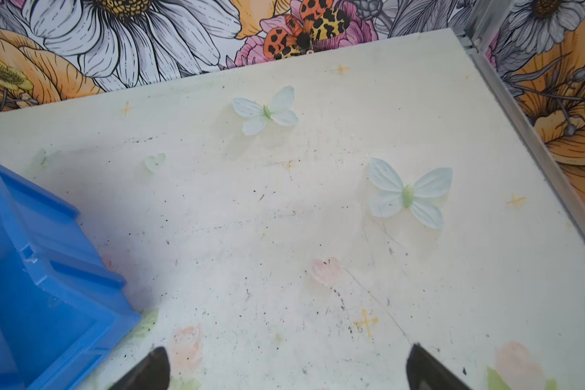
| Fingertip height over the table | 7.0 inches |
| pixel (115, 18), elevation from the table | 3.4 inches |
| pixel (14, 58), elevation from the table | 2.4 inches |
